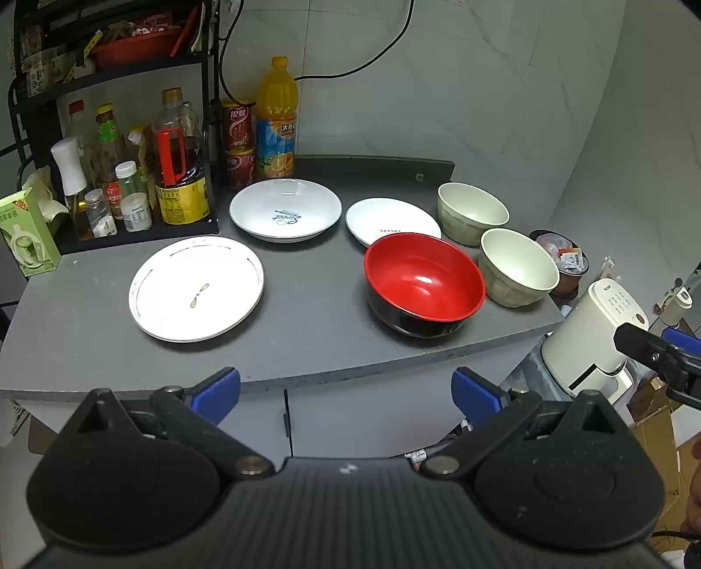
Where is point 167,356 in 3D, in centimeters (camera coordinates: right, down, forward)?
(-22.5, 8.1, 35.3)

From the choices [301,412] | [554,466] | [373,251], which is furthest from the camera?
[301,412]

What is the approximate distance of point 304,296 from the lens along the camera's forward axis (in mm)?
453

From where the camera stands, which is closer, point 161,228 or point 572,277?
point 161,228

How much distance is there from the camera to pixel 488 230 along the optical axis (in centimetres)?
49.9

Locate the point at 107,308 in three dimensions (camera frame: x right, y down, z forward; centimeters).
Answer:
(-35.7, 2.6, 38.3)

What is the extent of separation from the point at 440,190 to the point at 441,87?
10.81 inches

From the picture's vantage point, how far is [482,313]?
18.69 inches

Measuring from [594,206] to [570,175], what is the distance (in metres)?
0.15

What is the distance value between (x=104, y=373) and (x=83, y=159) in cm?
37.8

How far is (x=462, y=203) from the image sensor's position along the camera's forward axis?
63.1cm

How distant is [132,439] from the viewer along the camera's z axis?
5.7 centimetres

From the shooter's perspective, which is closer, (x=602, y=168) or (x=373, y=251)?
(x=373, y=251)

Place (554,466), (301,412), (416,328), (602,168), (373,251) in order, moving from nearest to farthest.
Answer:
(554,466) → (416,328) → (373,251) → (301,412) → (602,168)

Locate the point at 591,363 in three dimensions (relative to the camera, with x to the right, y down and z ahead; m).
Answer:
(0.552, 0.167, 0.574)

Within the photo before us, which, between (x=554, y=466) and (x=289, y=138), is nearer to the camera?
(x=554, y=466)

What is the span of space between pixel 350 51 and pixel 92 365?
0.70 m

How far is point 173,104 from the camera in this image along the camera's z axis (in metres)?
0.38

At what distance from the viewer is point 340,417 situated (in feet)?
1.66

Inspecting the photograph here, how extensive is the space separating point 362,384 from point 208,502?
407 millimetres

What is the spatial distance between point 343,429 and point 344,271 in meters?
0.29

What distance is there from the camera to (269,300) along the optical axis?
439mm

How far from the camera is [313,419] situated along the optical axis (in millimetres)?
494
